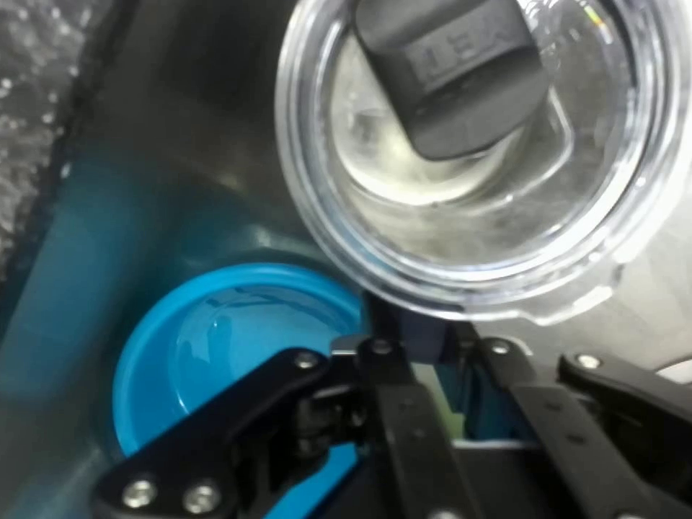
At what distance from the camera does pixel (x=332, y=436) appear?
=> The camera sees pixel (x=332, y=436) at a depth of 4.9 inches.
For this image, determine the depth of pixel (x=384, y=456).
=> Measured from the camera, pixel (x=384, y=456) is 3.4 inches away.
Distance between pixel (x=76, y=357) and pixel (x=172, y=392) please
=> The direct distance between pixel (x=76, y=357) and pixel (x=172, y=392) works out to 2.9 inches.
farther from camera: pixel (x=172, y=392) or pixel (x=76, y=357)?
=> Comparing pixel (x=76, y=357) and pixel (x=172, y=392), the more distant object is pixel (x=172, y=392).
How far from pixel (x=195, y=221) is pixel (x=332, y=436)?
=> The segment joining pixel (x=332, y=436) and pixel (x=195, y=221) has a length of 5.3 inches.
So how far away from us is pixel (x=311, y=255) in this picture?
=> The depth of pixel (x=311, y=255) is 9.3 inches.
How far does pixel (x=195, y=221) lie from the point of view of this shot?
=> In this image, the depth of pixel (x=195, y=221) is roughly 9.0 inches.
